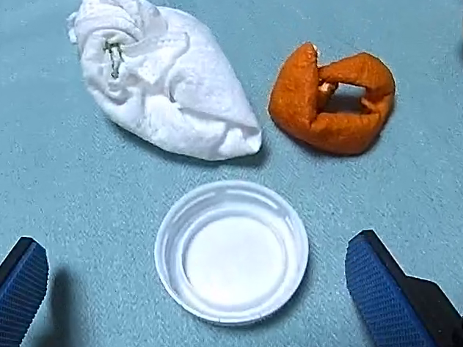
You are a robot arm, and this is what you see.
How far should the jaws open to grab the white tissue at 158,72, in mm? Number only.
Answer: 43
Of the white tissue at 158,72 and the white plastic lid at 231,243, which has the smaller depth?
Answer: white plastic lid
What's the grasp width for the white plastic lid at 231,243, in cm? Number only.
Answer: 4.1
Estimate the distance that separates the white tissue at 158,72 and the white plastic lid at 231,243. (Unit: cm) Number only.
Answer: 5.8
